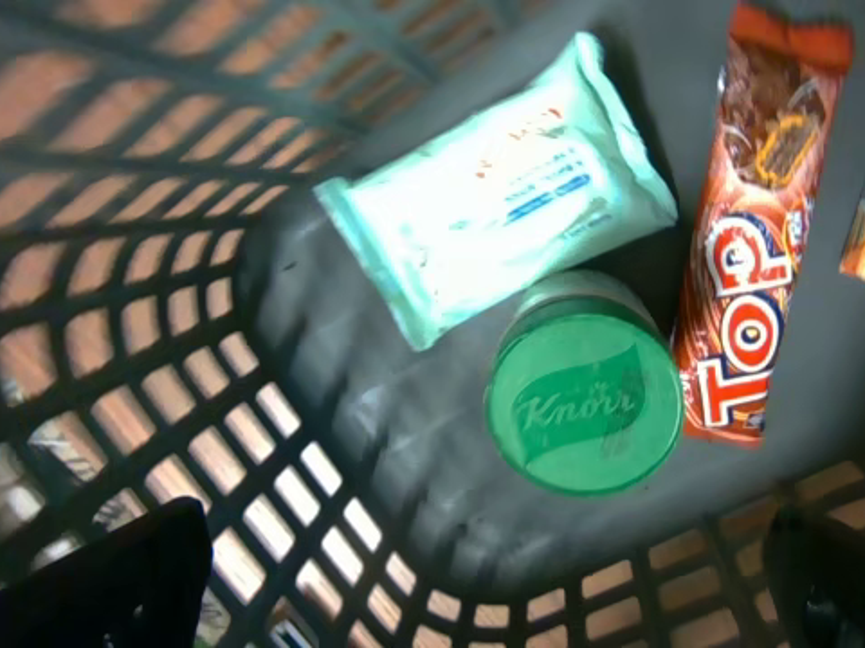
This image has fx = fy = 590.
Splitting the image down the middle and listing items per half, on which half's list, left or right, does the green jar appear?
A: left
B: right
B
Suppose the left side of the image were blacked out. Would the green jar be hidden?
A: no
B: yes
A
In top-left-origin pixel coordinates, would checking whether the y of the packet at pixel (532, 189) exceeds the y of the green jar return true?
A: no
B: yes
A
